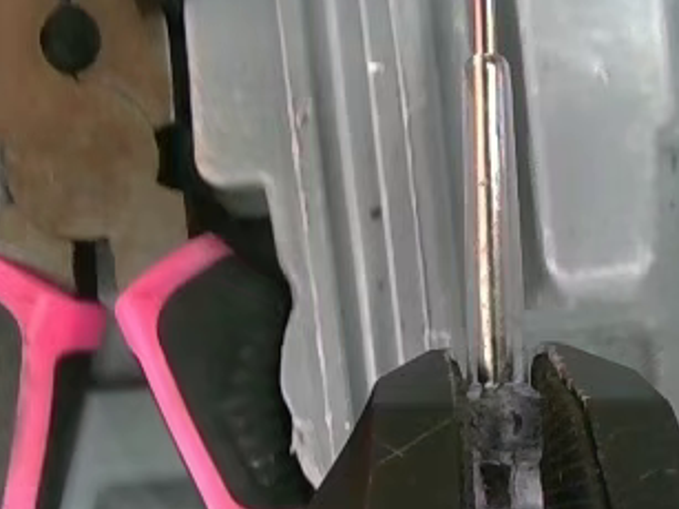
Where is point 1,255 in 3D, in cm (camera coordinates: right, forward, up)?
(-4.8, 12.8, 0.0)

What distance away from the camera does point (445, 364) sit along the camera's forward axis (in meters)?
0.09

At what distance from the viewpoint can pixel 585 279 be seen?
0.397 feet

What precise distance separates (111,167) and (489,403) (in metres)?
0.06

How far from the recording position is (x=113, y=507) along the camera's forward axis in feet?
0.43

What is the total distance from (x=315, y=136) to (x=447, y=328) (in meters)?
0.03

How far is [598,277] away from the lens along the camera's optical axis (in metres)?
0.12

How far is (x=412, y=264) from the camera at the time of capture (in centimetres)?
11.9

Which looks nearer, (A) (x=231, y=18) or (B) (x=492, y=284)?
(B) (x=492, y=284)

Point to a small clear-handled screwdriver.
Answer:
[483,136]

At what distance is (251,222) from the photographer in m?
0.13

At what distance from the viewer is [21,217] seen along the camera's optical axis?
5.01 inches

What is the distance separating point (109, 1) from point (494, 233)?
0.06 meters

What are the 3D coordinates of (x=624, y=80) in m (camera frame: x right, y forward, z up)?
(0.040, 0.119, 0.024)

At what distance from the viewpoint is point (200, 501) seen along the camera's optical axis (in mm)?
130

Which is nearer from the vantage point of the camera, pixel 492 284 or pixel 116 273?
pixel 492 284
